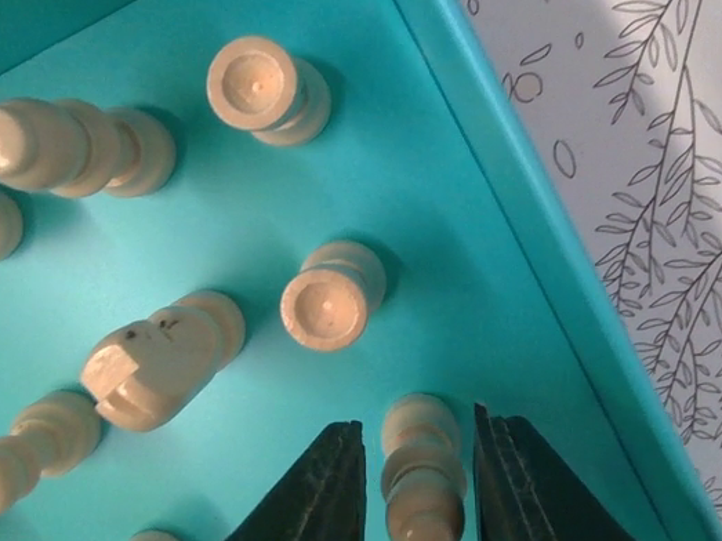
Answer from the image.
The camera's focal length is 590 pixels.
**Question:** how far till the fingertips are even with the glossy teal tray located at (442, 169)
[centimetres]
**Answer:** about 4.2 centimetres

